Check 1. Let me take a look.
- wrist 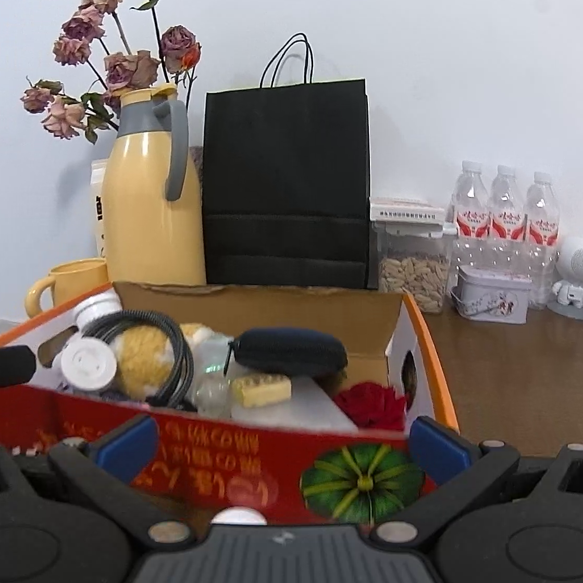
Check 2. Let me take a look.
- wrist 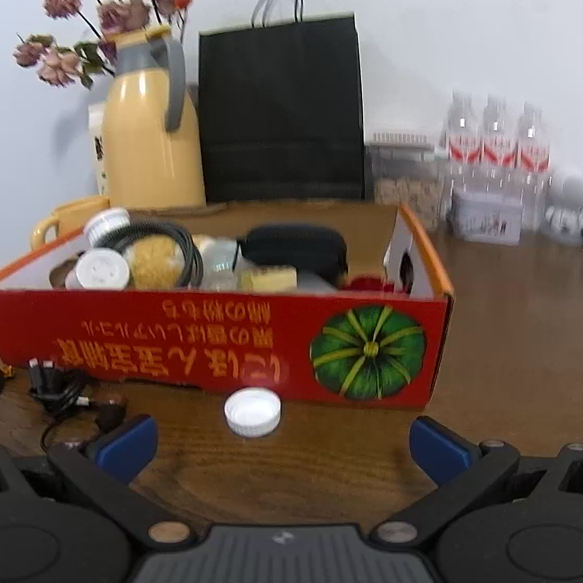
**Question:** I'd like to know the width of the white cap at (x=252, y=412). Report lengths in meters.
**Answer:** Approx. 0.031 m.

